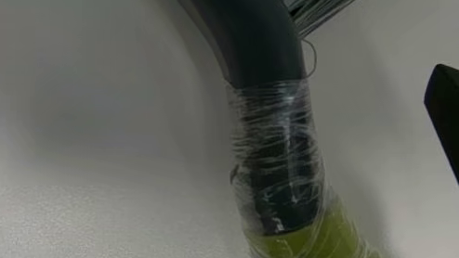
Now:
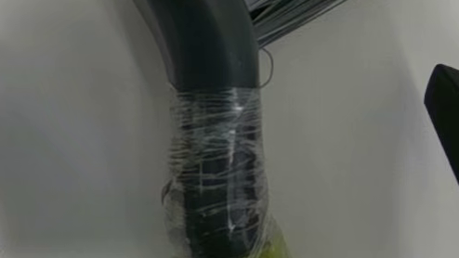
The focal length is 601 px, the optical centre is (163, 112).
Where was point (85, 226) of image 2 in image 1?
[164, 209]
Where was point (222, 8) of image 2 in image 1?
[266, 14]
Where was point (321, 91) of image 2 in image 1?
[360, 65]
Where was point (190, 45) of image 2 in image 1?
[241, 49]
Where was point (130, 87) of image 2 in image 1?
[188, 83]
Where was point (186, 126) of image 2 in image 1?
[246, 118]
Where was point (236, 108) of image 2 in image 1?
[288, 98]
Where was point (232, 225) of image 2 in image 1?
[296, 198]
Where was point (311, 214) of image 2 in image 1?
[363, 176]
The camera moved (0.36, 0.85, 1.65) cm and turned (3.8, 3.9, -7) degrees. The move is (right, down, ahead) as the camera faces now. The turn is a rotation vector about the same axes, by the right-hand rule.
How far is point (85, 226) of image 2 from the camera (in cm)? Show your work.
In image 1: (164, 209)
Lens distortion: small
Without the rotation = (164, 209) rotated by (-3.8, -3.9, 7) degrees = (108, 248)
Parallax in x = 108 - 85 = 23 px
Pixels from centre = 108 - 163 = -55 px
Depth = (focal length * move right - pixels from centre * move ahead) / parallax = (601 * 0.36 - (-55) * 1.65) / 23 = (216.36 - (-90.75)) / 23 = 307.11 / 23 = 13.4 cm
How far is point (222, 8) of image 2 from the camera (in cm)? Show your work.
In image 1: (266, 14)
Lens distortion: small
Without the rotation = (266, 14) rotated by (-3.8, -3.9, 7) degrees = (232, 66)
Parallax in y = 66 - 8 = 58 px
Pixels from centre = 66 - 112 = -46 px
Depth = (focal length * move down - pixels from centre * move ahead) / parallax = (601 * 0.85 - (-46) * 1.65) / 58 = (510.85 - (-75.9)) / 58 = 586.75 / 58 = 10.1 cm
